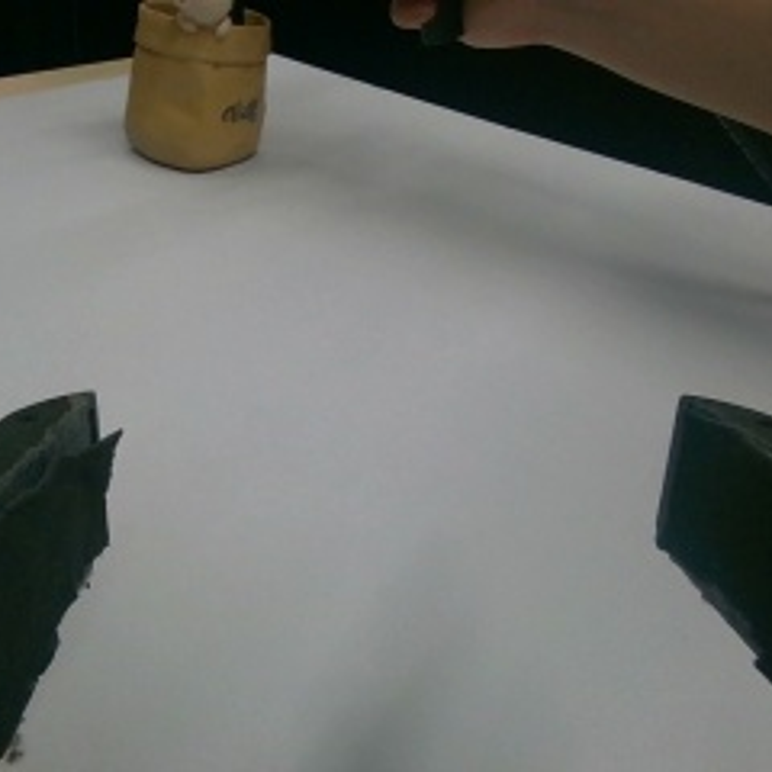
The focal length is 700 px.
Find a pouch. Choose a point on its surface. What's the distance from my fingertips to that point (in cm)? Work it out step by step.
Where the fingertips would meet: pixel (381, 432), depth ≈ 11.4 cm
Pouch: pixel (194, 98), depth ≈ 37.6 cm
Forward = object depth − fingertip depth = 37.6 − 11.4 = 26.2 cm
Right of the fingertips ≈ -7.8 cm
Down from the fingertips ≈ -16.3 cm
Distance = √(forward² + right² + down²) = √(26.2² + (-7.8)² + (-16.3)²) = 31.8 cm
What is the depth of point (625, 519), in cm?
23.1
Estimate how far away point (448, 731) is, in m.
0.164
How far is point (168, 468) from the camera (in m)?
0.216
